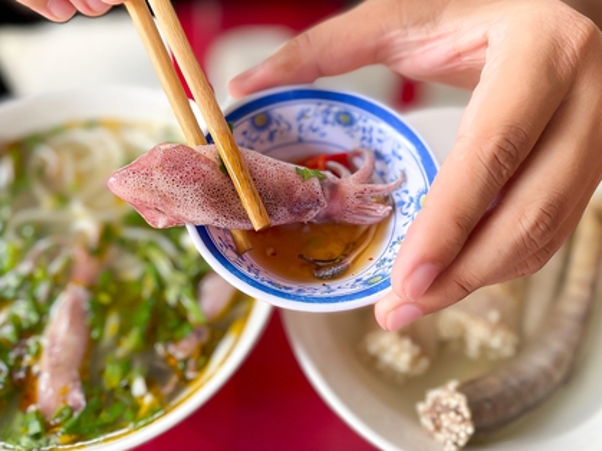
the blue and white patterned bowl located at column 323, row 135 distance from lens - 291mm
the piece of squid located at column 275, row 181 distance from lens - 260mm
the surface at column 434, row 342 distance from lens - 326mm
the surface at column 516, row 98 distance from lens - 239mm
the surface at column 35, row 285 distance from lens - 325mm
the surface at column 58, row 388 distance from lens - 297mm
